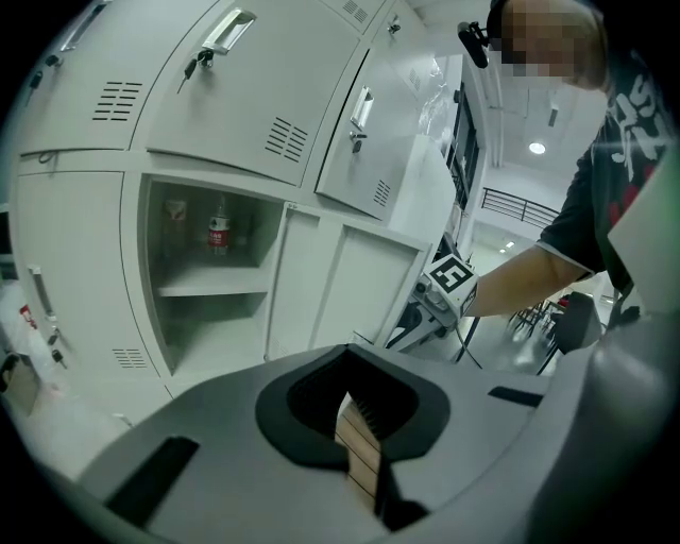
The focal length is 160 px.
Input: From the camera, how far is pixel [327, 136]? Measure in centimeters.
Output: 26.7 cm
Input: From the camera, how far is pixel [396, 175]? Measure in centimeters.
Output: 43.5 cm
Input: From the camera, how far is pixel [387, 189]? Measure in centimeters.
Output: 43.3 cm
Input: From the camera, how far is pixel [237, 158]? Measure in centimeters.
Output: 19.0 cm
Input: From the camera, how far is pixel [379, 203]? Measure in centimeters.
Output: 43.6 cm
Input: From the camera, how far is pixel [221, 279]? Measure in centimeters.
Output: 34.2 cm
